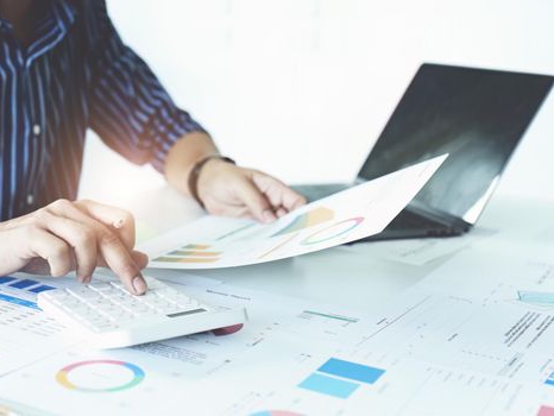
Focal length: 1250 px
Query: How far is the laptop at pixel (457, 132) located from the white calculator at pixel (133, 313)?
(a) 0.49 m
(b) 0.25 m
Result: (a)
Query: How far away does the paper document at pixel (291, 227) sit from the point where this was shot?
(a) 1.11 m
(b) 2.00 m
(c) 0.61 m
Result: (a)
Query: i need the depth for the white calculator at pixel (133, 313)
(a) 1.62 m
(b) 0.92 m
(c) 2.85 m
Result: (b)
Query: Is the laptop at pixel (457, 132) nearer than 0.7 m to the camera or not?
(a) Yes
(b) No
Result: (b)
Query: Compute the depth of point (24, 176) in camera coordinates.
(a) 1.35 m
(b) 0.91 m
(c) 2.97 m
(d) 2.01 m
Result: (a)
